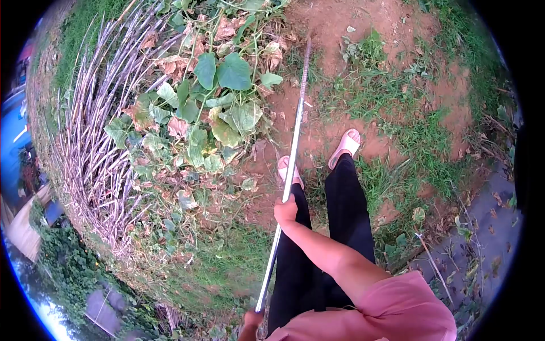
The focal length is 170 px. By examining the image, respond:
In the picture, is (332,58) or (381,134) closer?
(332,58)

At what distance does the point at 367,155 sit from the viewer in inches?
34.67

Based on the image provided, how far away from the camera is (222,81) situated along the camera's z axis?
50.9 centimetres

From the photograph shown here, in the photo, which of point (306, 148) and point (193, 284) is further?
point (193, 284)

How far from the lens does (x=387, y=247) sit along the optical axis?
104.2 centimetres

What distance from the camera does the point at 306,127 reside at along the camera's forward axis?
0.826m

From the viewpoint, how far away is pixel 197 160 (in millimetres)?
799

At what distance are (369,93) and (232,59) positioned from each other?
2.179 feet

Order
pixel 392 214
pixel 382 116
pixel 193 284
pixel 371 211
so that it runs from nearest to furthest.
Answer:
1. pixel 382 116
2. pixel 371 211
3. pixel 392 214
4. pixel 193 284

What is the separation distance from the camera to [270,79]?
57.0 centimetres

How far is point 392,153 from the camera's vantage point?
2.804 feet

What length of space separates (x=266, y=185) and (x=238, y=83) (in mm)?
637

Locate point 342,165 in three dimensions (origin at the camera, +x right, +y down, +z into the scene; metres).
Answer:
(0.392, -0.020, 0.776)

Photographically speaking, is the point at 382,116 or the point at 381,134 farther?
the point at 381,134

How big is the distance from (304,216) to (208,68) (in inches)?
29.57

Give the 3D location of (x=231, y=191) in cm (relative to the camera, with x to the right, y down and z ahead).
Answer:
(-16.7, 12.0, 95.8)

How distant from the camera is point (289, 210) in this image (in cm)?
53.0

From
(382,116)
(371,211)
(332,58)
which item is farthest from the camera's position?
(371,211)

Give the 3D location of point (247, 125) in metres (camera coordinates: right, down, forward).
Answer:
(-0.050, -0.157, 0.609)

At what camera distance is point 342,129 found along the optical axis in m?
0.835

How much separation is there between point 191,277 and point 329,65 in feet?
7.898

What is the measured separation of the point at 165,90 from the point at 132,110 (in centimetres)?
19.3

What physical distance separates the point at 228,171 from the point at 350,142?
632 millimetres
